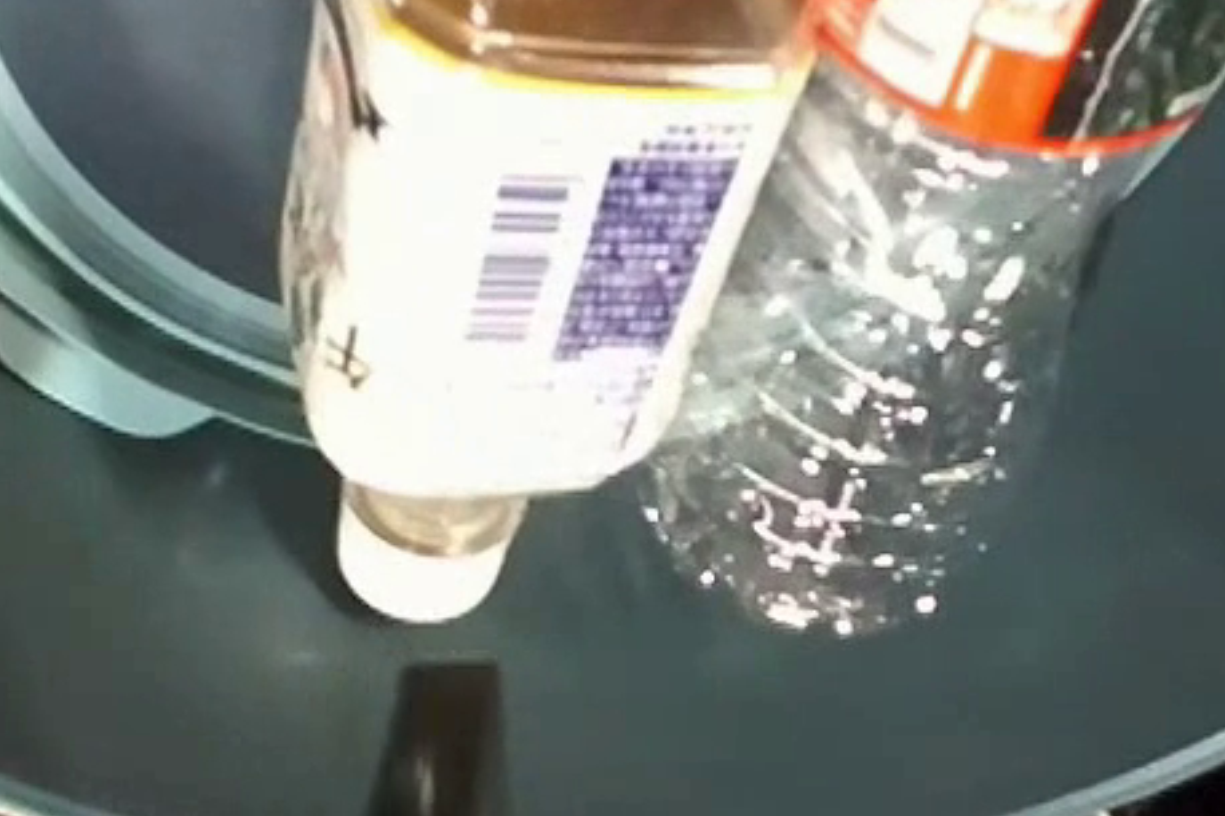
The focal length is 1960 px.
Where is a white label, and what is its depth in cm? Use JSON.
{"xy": [520, 204], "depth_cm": 24.8}
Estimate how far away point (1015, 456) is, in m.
0.338
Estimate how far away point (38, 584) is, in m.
0.320
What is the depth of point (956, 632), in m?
0.344
